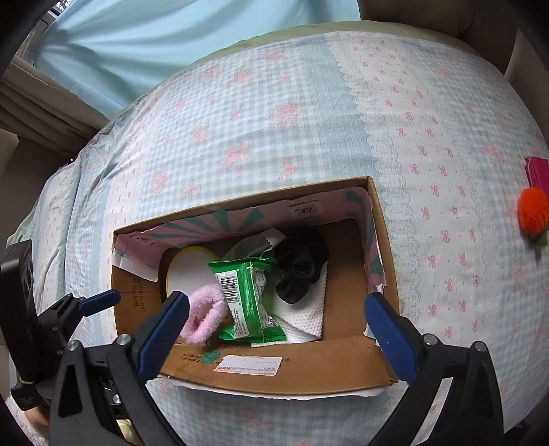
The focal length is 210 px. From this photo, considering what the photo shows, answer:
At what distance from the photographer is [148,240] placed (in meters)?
0.25

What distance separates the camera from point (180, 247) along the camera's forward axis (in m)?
0.28

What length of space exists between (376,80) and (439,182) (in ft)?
0.68

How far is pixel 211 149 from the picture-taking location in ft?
1.08

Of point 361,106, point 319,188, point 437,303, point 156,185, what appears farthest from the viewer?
point 156,185

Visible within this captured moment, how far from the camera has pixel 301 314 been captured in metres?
0.22

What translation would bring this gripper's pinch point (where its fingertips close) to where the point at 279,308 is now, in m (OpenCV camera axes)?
(0.004, 0.047, 0.099)

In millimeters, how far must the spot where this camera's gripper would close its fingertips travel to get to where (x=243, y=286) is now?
85

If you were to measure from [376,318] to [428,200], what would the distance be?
0.20 m

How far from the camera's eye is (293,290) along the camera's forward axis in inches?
8.22

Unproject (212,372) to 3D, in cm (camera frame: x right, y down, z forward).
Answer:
(-6.3, 13.8, 17.2)

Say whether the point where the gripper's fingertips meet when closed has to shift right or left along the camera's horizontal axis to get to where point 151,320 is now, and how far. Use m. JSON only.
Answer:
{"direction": "left", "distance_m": 0.060}

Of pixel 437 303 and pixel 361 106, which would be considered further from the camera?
pixel 361 106

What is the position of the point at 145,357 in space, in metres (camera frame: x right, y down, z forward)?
(-0.052, 0.049, 0.062)

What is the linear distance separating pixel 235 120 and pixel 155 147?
0.21 meters

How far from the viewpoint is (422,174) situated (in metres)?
0.22

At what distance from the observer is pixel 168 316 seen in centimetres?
8.8

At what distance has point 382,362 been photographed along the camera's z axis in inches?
5.53

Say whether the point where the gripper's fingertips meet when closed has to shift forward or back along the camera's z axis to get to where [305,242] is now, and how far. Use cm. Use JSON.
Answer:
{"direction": "forward", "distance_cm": 7.6}

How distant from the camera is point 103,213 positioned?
1.380 feet

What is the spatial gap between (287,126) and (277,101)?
2.64 inches

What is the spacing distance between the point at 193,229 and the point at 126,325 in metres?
0.17

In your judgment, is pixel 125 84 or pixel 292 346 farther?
pixel 125 84

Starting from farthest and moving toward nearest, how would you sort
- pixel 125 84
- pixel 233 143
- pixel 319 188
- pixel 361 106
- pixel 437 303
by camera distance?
1. pixel 125 84
2. pixel 233 143
3. pixel 361 106
4. pixel 437 303
5. pixel 319 188

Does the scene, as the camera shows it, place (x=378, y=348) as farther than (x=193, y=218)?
No

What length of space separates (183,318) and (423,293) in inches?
9.81

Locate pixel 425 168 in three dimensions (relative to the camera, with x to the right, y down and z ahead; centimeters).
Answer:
(20.3, -9.0, 22.0)
